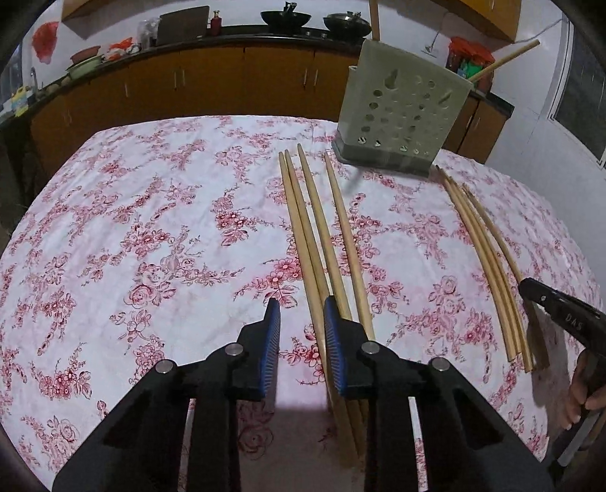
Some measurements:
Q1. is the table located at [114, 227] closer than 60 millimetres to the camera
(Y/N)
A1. N.

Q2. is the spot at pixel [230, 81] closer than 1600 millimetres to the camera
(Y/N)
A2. Y.

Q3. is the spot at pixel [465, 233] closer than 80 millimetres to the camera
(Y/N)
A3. N.

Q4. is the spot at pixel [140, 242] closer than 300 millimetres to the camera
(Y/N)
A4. Y.

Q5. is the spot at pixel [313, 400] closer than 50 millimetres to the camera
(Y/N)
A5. N.

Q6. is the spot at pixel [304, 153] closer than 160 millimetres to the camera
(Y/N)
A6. N.

